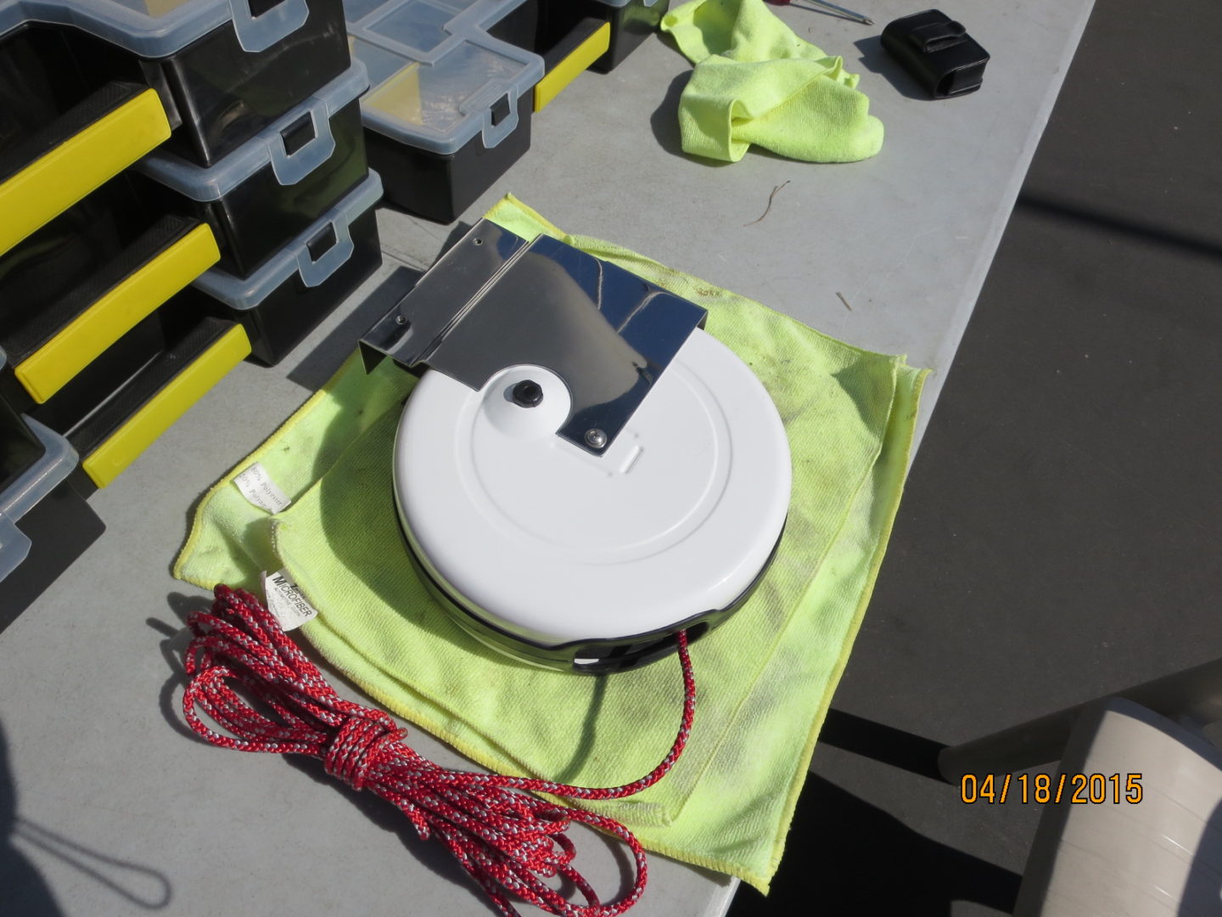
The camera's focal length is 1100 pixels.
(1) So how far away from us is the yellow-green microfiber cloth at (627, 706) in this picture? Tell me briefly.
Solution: Looks like 0.714 m.
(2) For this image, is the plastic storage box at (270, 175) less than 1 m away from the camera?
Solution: yep
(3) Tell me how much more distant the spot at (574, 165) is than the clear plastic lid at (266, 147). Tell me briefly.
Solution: About 0.314 m.
